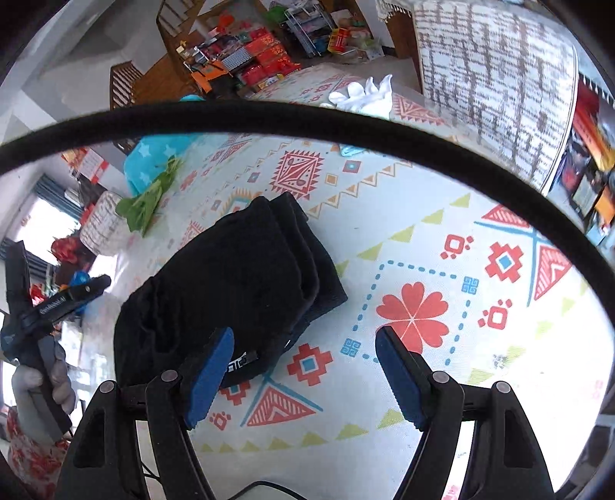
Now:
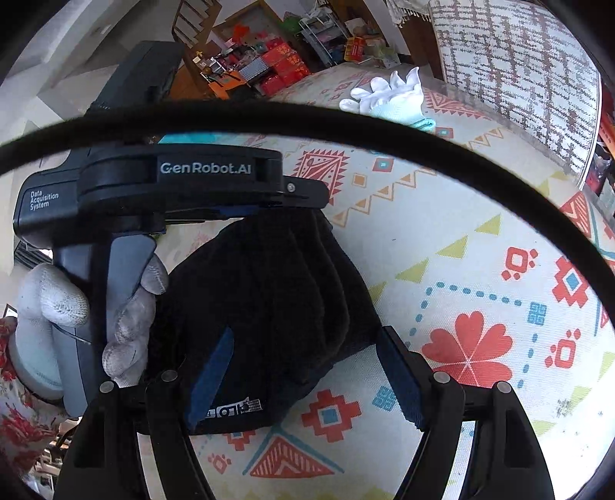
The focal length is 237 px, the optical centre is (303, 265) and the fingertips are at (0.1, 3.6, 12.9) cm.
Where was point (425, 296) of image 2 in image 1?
[378, 270]
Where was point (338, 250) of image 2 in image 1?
[312, 236]
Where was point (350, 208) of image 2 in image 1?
[323, 202]
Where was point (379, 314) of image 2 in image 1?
[343, 284]
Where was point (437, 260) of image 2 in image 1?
[389, 244]
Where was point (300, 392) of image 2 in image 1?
[284, 347]
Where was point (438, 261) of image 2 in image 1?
[390, 244]
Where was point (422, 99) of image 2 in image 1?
[391, 106]
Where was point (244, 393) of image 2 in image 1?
[241, 351]
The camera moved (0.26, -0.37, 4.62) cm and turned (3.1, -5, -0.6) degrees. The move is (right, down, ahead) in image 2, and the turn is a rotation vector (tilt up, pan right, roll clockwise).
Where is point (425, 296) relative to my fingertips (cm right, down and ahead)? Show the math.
Same point in image 1: (378, 270)
Lens distortion: too large to triangulate
Depth by eye: about 12.1 cm
Right of the camera: about 6.9 cm
Down from the camera: about 1.8 cm
Offset = (right, down, depth) - fingertips = (6.9, 1.8, 12.1) - (0.1, 3.6, 12.9) = (6.8, -1.8, -0.8) cm
If I closed now, would that point be between the fingertips? no
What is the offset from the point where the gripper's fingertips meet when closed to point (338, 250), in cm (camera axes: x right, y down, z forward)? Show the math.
Same point in image 1: (312, 236)
Lens distortion: small
With the camera's turn undone = (312, 236) rotated by (-3.1, 5, 0.6) degrees = (333, 249)
Parallax in x = 333 - 338 = -5 px, too small to triangulate
Depth by eye: about 14.4 cm
Right of the camera = (x - centre x) * depth / focal length = (338 - 303) * 14.4 / 237 = 2.1 cm
Down from the camera = (y - centre y) * depth / focal length = (250 - 265) * 14.4 / 237 = -0.9 cm
Offset = (right, down, depth) - fingertips = (2.1, -0.9, 14.4) - (0.1, 3.6, 12.9) = (2.0, -4.5, 1.5) cm
If I closed now, would that point be between the fingertips? no
